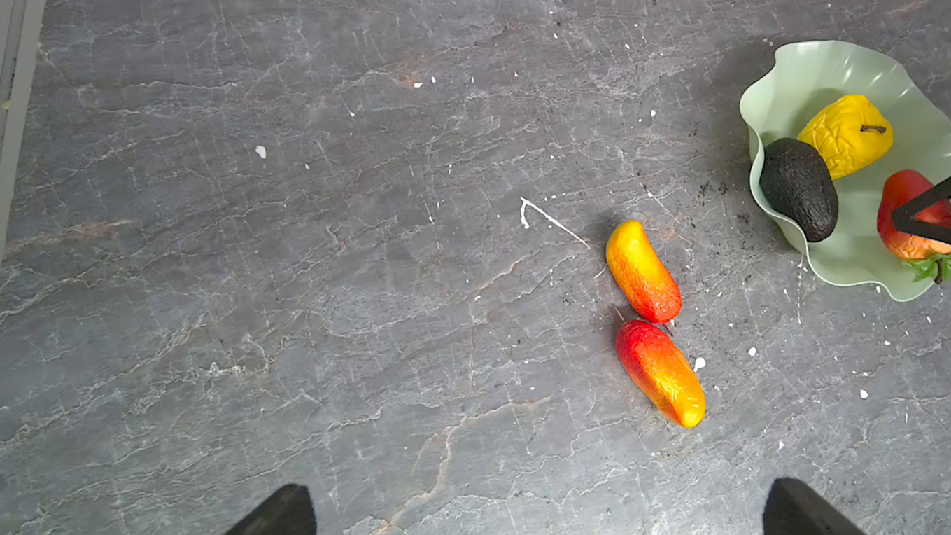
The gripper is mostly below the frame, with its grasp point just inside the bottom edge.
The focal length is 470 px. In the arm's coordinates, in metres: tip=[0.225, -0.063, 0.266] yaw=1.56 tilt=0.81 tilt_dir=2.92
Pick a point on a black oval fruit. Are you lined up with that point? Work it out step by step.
Black oval fruit: pixel (796, 179)
Where the gripper would land if lowered straight down: (463, 446)
Gap right in the image ≈ 0.269 m
Gap up in the image ≈ 0.199 m
Image right, in the arm's axes = (cos(yaw), sin(yaw)) = (cos(1.56), sin(1.56)) = (0.011, 1.000)
Image up, in the arm's axes = (-sin(yaw), cos(yaw)) = (-1.000, 0.011)
Move = gap right · image right + gap up · image up = 0.269 · (0.011, 1.000) + 0.199 · (-1.000, 0.011) = (-0.196, 0.271) m
Goal = tip + move = (0.225, -0.063) + (-0.196, 0.271) = (0.029, 0.208) m
Distance to move = √((-0.196)² + 0.271²) = 0.334 m
Lined up (within 0.02 m)? 0.334 ≥ 0.02, so no
